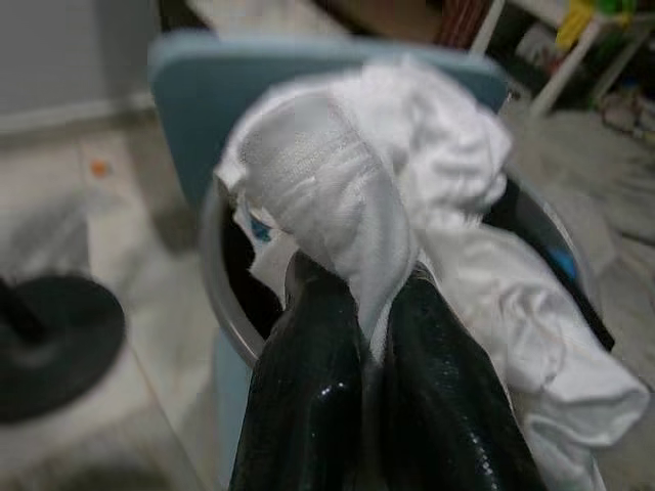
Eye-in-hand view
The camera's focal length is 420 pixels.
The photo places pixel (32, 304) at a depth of 83.8 centimetres.
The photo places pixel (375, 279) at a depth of 6.7 centimetres.
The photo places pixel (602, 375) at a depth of 21.5 centimetres.
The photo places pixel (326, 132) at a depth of 7.3 centimetres.
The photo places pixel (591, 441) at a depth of 21.1 centimetres.
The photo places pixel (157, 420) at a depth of 77.3 centimetres.
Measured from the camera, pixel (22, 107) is 100.7 centimetres away.
